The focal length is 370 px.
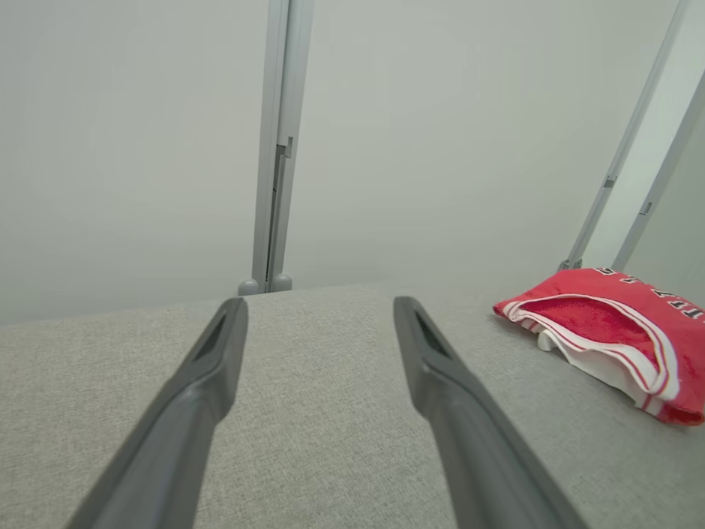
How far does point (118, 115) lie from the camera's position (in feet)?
1.543

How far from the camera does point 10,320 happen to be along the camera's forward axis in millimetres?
497

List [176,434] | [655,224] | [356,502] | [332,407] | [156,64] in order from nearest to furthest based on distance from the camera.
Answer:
[176,434] → [356,502] → [332,407] → [156,64] → [655,224]

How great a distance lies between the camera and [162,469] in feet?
0.194

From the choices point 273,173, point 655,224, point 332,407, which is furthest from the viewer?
point 655,224

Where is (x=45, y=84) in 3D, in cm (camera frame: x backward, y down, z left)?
(-41.4, -22.2, 37.7)

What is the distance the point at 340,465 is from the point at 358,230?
1.961ft

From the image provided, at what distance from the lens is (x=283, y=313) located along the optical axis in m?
0.376

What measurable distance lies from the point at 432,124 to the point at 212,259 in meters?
0.500

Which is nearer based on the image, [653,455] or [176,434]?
[176,434]

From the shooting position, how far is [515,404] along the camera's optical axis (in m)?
0.297

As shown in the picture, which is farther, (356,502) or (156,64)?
(156,64)

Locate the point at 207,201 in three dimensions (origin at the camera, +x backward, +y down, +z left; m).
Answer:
(-0.586, -0.102, 0.236)

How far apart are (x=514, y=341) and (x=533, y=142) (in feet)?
2.166

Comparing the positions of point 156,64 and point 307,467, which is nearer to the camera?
point 307,467

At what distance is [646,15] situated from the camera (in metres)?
0.842

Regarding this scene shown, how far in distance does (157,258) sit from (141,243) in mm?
35

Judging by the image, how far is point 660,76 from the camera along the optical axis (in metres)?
0.947

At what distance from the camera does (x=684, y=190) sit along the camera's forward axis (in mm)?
986

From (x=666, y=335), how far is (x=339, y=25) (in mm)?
595

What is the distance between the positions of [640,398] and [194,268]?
605 millimetres

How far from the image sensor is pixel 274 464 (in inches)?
8.20

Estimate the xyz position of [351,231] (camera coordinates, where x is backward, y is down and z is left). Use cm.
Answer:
(-77.5, -6.8, 0.3)
